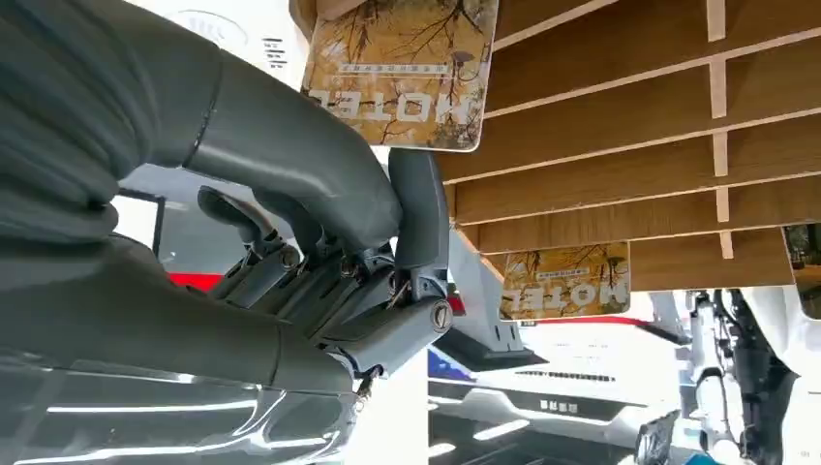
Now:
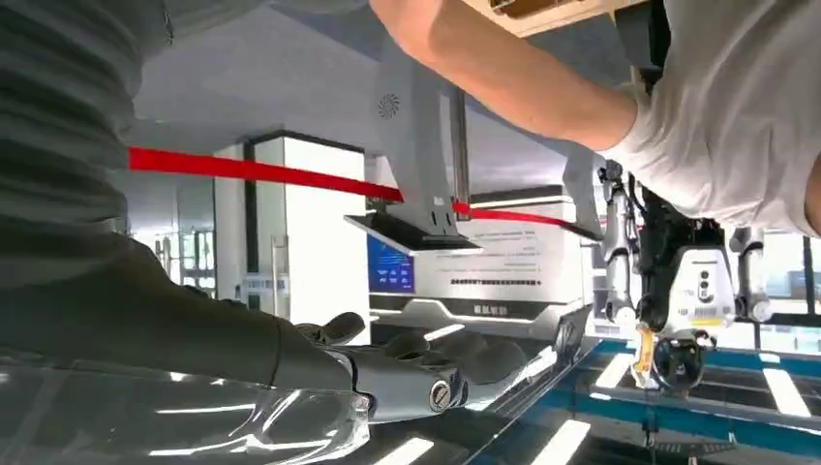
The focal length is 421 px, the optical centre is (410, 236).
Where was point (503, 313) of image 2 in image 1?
[574, 411]
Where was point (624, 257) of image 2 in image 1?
[718, 378]
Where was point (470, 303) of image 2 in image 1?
[535, 397]
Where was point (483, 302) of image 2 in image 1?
[550, 397]
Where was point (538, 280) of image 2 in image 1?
[612, 376]
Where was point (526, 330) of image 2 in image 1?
[601, 434]
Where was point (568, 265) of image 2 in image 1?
[647, 364]
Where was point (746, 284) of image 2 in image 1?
out of view
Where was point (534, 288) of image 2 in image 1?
[608, 385]
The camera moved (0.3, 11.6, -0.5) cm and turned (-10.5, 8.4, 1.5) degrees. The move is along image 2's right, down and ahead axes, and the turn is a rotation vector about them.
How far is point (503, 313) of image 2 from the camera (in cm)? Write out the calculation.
In image 1: (574, 411)
Lens distortion: small
Without the rotation = (574, 411) rotated by (10.5, -8.4, -1.5) degrees = (503, 317)
Disparity in y = 317 − 313 = 4 px, too small to triangulate
Depth ≈ 783.4 cm
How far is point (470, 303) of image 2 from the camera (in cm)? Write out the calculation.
In image 1: (535, 397)
Lens distortion: small
Without the rotation = (535, 397) rotated by (10.5, -8.4, -1.5) degrees = (469, 308)
Disparity in y = 308 − 303 = 5 px, too small to triangulate
Depth ≈ 820.2 cm
